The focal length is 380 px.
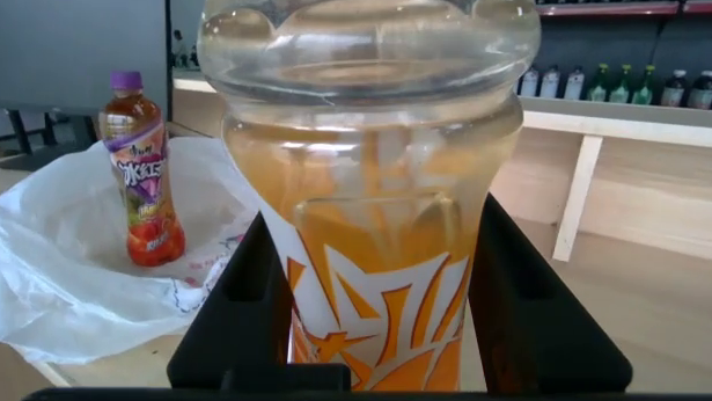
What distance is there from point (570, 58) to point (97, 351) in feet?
6.422

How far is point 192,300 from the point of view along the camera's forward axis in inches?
13.33

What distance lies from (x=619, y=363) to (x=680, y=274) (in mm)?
486

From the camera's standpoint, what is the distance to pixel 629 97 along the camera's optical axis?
1530 mm

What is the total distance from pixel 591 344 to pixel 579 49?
1.966 m

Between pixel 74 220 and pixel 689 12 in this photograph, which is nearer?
pixel 74 220

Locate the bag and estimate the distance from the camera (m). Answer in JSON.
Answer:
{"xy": [85, 281], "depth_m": 0.344}

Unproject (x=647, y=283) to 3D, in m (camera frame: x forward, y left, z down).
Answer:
(0.417, -0.316, 0.090)

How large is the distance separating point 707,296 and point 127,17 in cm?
96.6

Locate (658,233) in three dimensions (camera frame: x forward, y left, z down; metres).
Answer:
(0.475, -0.372, 0.041)

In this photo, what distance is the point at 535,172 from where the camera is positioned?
537 mm

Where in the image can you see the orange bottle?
(374, 224)

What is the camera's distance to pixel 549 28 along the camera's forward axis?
1.692 metres

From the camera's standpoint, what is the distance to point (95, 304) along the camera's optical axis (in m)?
0.326

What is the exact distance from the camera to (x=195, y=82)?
2.280 feet

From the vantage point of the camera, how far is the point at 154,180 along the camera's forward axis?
40.9 centimetres

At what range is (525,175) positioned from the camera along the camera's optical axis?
54.6 centimetres

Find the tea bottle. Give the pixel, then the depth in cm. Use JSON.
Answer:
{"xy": [141, 182], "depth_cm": 40.3}

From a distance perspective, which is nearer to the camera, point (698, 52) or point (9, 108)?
point (9, 108)

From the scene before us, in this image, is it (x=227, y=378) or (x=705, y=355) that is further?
(x=705, y=355)
